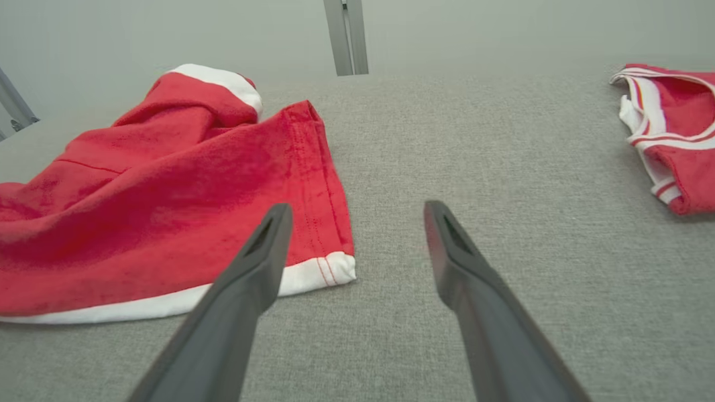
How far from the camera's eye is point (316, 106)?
364 mm

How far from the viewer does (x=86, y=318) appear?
0.642 feet

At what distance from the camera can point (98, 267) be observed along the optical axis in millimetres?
196

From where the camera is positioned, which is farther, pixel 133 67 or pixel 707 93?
pixel 133 67

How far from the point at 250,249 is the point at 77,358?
0.611ft

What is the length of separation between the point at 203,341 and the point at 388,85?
1.220 ft

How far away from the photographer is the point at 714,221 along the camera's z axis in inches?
7.62

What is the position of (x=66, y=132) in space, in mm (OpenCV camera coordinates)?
(-398, -93, 425)

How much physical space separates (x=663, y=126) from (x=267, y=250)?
0.312 m

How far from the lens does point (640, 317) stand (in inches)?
6.44

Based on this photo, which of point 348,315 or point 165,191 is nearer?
point 348,315

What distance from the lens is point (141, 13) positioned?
2.366 feet

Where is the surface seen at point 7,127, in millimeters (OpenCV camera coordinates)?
(-1078, -224, 930)

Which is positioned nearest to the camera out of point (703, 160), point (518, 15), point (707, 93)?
point (703, 160)

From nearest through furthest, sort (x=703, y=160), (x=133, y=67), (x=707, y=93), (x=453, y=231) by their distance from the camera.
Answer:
(x=453, y=231) < (x=703, y=160) < (x=707, y=93) < (x=133, y=67)

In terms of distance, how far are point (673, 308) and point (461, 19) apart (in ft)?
2.124

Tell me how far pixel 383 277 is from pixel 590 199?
0.474 ft

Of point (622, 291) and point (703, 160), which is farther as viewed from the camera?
point (703, 160)

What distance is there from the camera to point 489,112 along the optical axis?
0.307 m

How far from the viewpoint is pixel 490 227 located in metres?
0.209

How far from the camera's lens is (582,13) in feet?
2.031

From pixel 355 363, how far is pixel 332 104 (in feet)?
0.891

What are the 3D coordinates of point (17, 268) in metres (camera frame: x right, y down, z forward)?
(-0.215, 0.043, 0.196)
